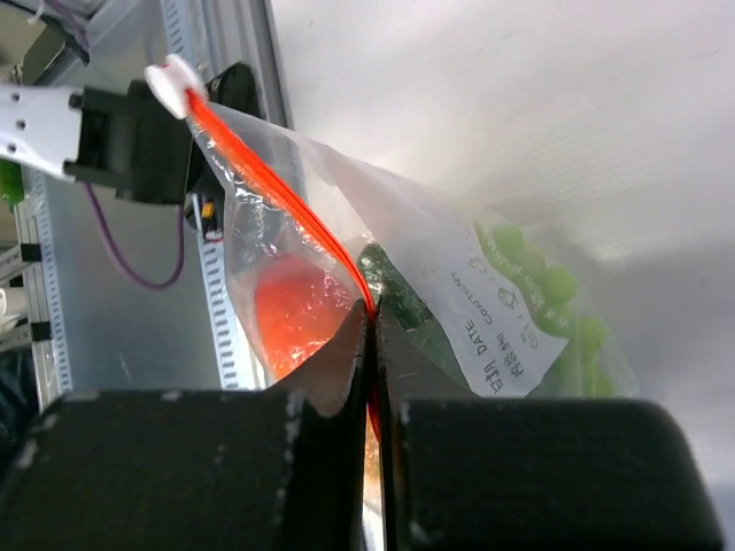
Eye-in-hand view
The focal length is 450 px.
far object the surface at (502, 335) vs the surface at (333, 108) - the surface at (333, 108)
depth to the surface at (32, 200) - 686 mm
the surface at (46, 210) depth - 662 mm
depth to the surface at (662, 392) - 267 mm
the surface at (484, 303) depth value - 182 mm
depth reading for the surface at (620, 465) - 38 mm
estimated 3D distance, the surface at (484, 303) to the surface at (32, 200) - 792 mm
